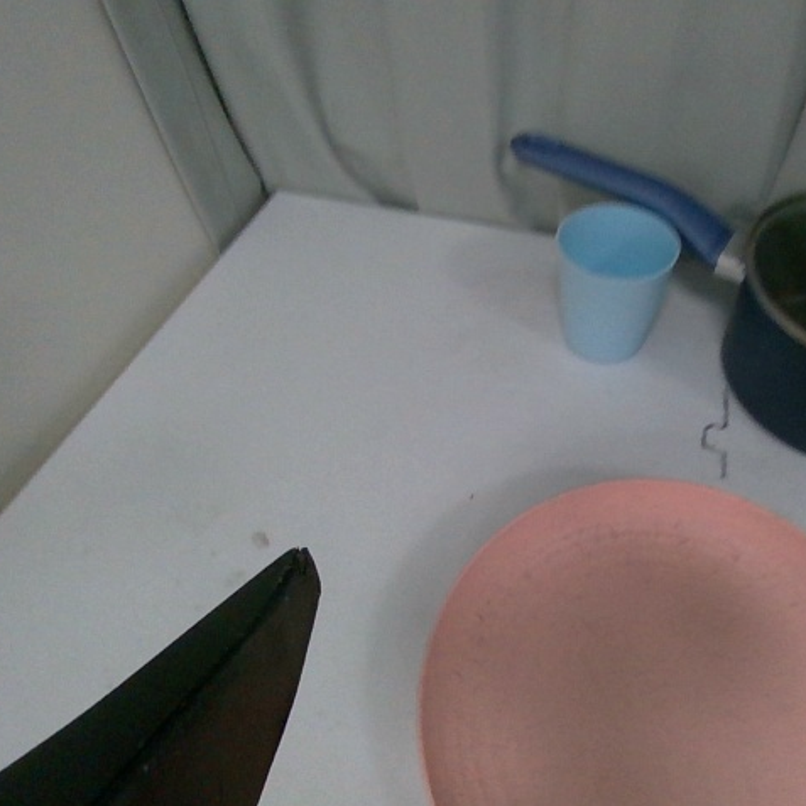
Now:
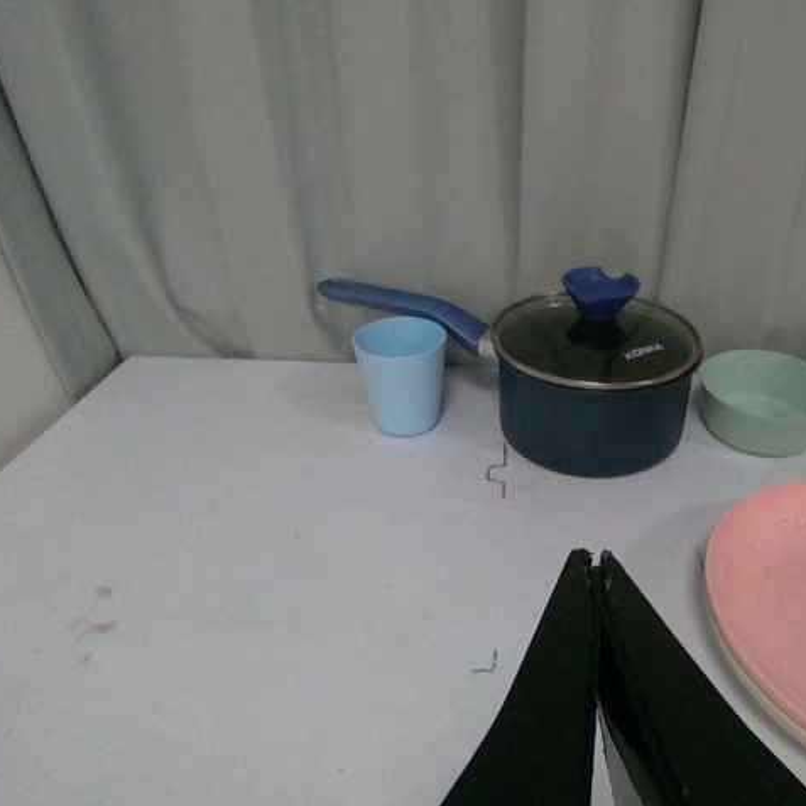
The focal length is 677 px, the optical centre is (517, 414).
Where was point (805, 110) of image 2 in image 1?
out of view
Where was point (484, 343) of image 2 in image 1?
[726, 261]
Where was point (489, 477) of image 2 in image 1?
[705, 442]
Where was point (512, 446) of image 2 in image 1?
[737, 400]
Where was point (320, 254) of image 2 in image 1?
[517, 96]
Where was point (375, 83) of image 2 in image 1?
out of view
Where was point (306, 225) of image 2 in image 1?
[506, 57]
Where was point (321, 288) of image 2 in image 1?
[515, 146]
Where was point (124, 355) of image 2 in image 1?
[270, 190]
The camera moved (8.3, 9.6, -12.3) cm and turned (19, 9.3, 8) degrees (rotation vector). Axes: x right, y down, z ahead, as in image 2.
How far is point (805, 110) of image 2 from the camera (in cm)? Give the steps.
In image 1: out of view, so can't triangulate
Estimated depth: about 51.1 cm
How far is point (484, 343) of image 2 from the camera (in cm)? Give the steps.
In image 1: (726, 261)
Lens distortion: small
Corrected for the turn = (726, 261) rotated by (-19, -9.3, -8) degrees = (600, 471)
Parallax in y = 471 - 343 = 128 px
Pixels from centre = 471 - 414 = 57 px
Depth = (focal length * move down - pixels from centre * move ahead) / parallax = (677 * 9.6 - 57 * (-12.3)) / 128 = (6499.2 - (-701.1)) / 128 = 7200.3 / 128 = 56.3 cm
